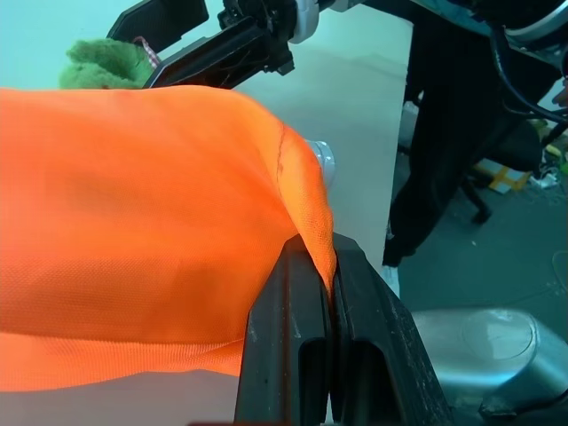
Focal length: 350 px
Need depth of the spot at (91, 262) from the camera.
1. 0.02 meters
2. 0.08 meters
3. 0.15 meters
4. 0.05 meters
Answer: 2.
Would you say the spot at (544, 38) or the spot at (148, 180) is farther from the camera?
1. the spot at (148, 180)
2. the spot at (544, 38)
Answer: 2.
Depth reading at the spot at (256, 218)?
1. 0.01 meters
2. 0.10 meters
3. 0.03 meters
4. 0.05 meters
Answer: 2.
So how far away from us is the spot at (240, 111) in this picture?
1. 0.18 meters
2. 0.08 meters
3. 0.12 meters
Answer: 3.
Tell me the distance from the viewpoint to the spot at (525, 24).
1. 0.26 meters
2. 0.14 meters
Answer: 1.
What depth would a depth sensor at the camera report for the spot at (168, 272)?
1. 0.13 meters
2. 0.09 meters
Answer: 2.
